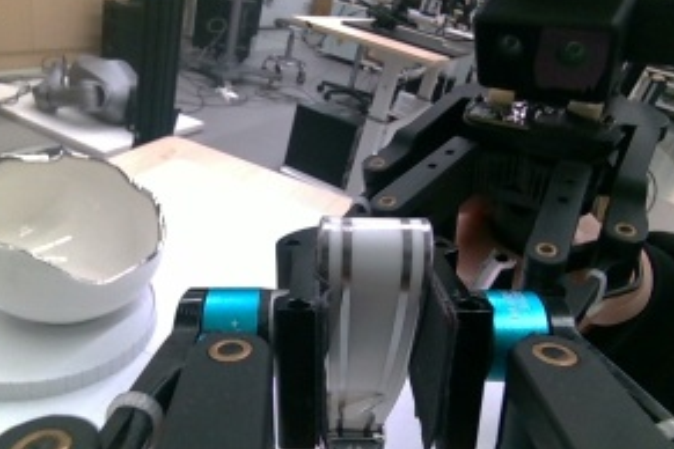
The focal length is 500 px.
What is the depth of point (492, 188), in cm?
18.9
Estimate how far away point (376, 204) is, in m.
0.165
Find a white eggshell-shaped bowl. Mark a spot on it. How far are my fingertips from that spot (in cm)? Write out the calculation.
Where the fingertips would meet: at (355, 280), depth ~ 11.4 cm
White eggshell-shaped bowl: at (59, 248), depth ~ 38.6 cm
Ahead = object depth - fingertip depth = 38.6 - 11.4 = 27.2 cm
Right of the fingertips ~ -20.5 cm
Down from the fingertips ~ -0.6 cm
Distance = sqrt(ahead**2 + right**2 + down**2) = sqrt(27.2**2 + (-20.5)**2 + (-0.6)**2) = 34.1 cm
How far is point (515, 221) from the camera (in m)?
0.196
